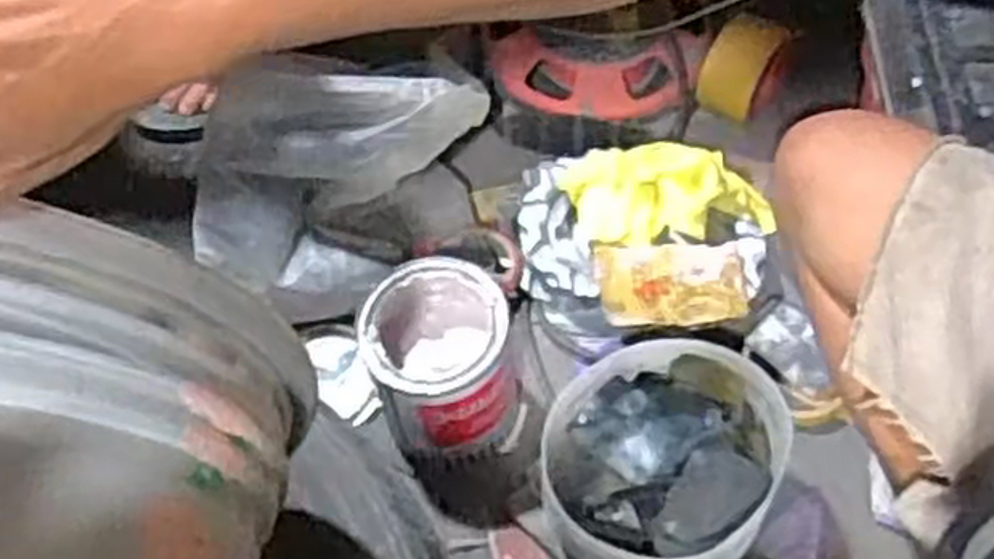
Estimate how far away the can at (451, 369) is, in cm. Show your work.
Endpoints: (441, 256), (441, 457)
Real size ≈ 14.9 cm
Size in the image = 457 − 256 = 201 px
Focal length ≈ 1140 px
Distance = focal length × real size / size in the image = 1140 × 14.9 / 201 = 84.5 cm
